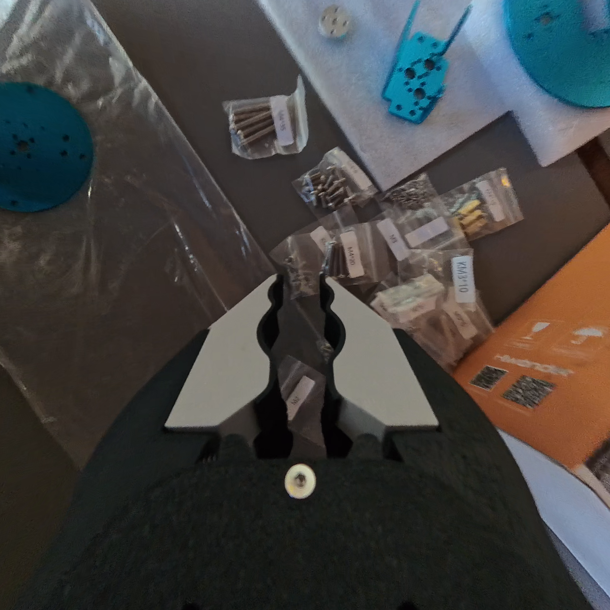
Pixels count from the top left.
closer one (the white label at <298, 389>, the surface at <233, 554>)	the surface at <233, 554>
range the white label at <298, 389> to the surface at <233, 554>	5.2 inches
the surface at <374, 271> → the surface at <237, 186> length	4.3 inches
